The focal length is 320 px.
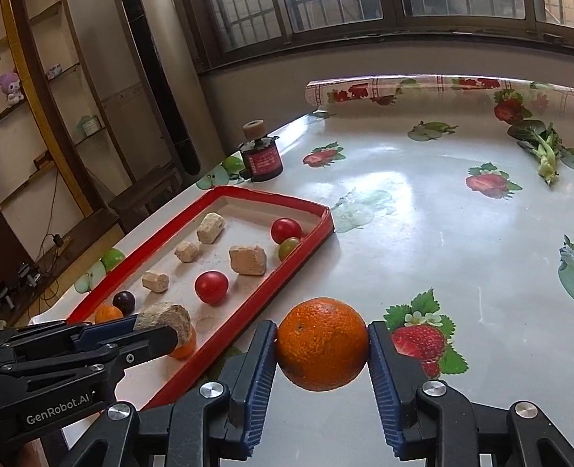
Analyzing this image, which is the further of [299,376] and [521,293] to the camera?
[521,293]

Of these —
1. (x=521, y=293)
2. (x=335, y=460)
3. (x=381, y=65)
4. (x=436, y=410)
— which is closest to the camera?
(x=436, y=410)

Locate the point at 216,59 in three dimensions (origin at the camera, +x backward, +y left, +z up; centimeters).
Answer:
(-198.9, 53.0, 124.1)

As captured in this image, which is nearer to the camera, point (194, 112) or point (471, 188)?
point (471, 188)

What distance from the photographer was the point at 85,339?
0.165 meters

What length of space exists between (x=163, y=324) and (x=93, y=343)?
0.169 ft

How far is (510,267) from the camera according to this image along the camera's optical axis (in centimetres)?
23.6

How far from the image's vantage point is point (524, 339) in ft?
0.592

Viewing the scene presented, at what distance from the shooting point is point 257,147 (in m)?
0.480

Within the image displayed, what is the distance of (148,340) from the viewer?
16.8 cm

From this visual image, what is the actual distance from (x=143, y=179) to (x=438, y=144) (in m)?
1.670

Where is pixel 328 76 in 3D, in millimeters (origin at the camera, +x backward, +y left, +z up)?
(-1491, -196, 816)

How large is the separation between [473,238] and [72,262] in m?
1.895

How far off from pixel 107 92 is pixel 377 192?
2.210 meters

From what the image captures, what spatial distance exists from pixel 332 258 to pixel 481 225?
16.4 cm

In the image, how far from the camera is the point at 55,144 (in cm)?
158.2

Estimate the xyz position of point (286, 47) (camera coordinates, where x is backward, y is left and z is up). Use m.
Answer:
(-1.600, 0.027, 1.064)

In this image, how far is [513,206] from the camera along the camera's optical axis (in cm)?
29.4

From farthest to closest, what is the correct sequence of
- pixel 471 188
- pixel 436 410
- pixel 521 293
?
pixel 471 188 → pixel 521 293 → pixel 436 410

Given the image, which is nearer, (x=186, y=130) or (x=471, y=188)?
(x=471, y=188)

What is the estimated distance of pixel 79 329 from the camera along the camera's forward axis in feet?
0.562

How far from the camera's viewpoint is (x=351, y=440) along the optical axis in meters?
0.172

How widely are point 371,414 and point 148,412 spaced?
162 millimetres
